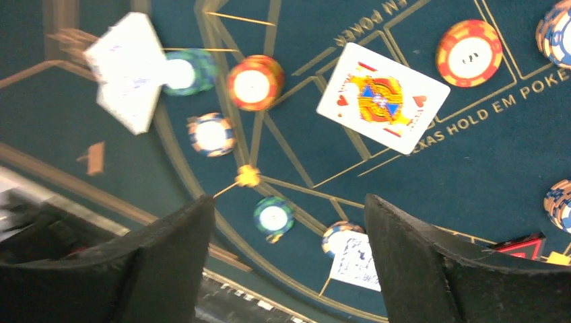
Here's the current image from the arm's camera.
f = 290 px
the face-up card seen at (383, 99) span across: 6 cm
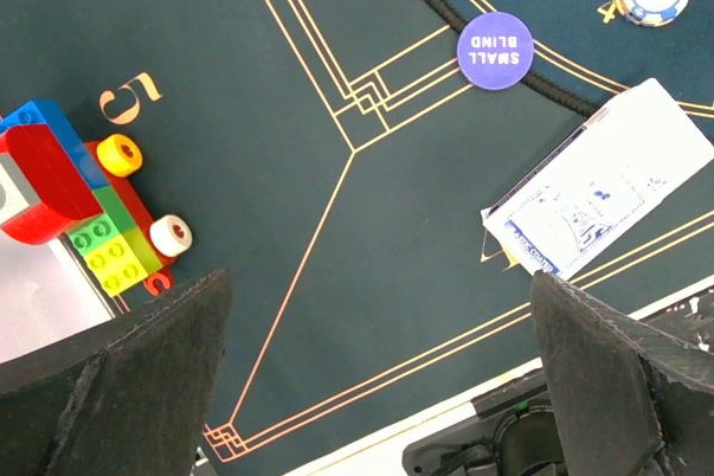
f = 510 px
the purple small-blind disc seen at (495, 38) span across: 5 cm
